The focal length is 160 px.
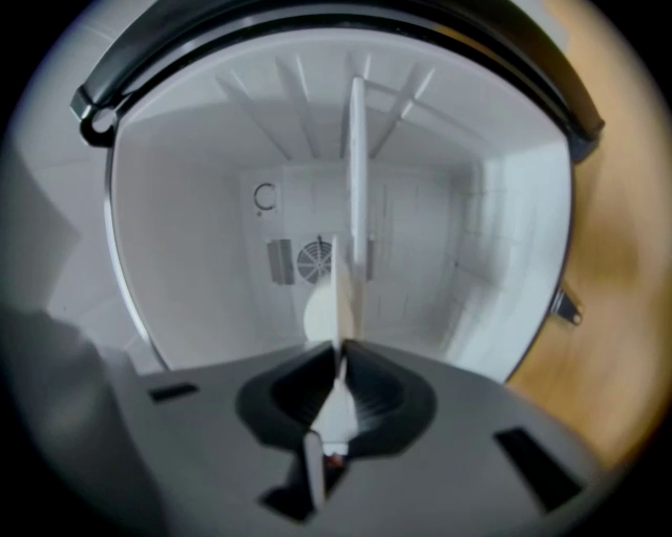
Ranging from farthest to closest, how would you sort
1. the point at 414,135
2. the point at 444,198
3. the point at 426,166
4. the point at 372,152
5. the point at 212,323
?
the point at 444,198, the point at 426,166, the point at 372,152, the point at 212,323, the point at 414,135

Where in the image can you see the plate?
(339, 294)

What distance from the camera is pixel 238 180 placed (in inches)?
8.70

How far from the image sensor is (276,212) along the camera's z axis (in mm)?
249

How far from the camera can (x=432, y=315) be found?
31.2 cm

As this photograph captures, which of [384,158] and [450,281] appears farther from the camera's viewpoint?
[450,281]

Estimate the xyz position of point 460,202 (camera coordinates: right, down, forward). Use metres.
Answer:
(0.207, -0.107, 0.220)

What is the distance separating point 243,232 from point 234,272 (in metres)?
0.074

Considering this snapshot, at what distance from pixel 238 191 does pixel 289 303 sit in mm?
226

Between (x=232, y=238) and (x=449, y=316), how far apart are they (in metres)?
0.408

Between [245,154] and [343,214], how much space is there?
0.167m

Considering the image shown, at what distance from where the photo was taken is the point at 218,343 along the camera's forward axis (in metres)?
0.173

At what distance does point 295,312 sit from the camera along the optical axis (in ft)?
1.015

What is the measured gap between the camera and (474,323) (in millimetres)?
197

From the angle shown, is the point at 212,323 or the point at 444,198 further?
the point at 444,198

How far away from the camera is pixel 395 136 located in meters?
0.139

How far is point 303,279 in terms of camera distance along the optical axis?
286 mm

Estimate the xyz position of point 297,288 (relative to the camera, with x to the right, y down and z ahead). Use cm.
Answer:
(-7.8, 4.4, 29.3)
